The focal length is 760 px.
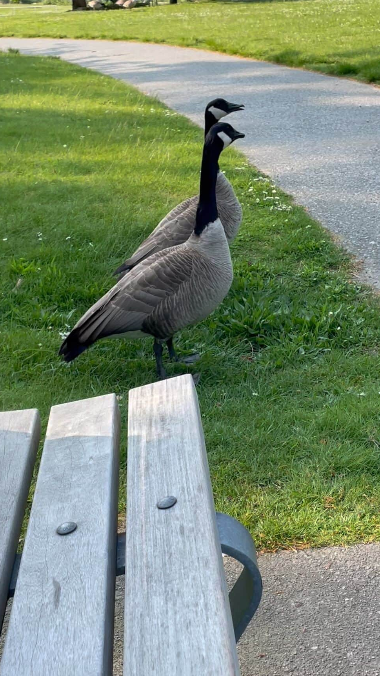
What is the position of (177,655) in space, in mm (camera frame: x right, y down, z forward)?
(-19, 491, 1168)

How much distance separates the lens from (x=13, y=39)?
22961 mm

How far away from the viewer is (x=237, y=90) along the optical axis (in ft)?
37.6

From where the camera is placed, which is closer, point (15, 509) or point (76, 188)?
point (15, 509)

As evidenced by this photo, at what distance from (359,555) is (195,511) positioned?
1204 mm

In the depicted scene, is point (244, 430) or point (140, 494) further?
point (244, 430)

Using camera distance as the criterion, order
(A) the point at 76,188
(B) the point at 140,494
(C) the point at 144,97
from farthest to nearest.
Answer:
(C) the point at 144,97 > (A) the point at 76,188 > (B) the point at 140,494

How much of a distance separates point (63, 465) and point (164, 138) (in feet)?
23.6

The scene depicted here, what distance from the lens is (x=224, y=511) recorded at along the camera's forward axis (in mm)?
2694

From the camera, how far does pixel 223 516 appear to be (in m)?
1.68

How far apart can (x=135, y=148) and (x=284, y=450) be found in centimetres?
570

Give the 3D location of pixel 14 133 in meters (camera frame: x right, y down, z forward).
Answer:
(-2.08, -2.42, 8.99)

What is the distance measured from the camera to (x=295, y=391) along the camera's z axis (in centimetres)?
355

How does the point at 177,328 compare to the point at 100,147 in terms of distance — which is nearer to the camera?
the point at 177,328

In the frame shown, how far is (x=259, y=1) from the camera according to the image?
32306mm

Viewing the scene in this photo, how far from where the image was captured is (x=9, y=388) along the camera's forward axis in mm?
3691

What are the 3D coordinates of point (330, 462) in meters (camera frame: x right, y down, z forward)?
(0.55, 0.48, 2.94)

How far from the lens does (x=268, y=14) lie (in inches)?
893

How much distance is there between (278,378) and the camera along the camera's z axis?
12.0ft

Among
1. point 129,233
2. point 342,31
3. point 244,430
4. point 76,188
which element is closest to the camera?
point 244,430

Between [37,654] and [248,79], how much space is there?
12.2 m

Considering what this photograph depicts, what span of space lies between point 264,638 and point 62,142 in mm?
7166

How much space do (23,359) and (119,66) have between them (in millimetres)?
12520
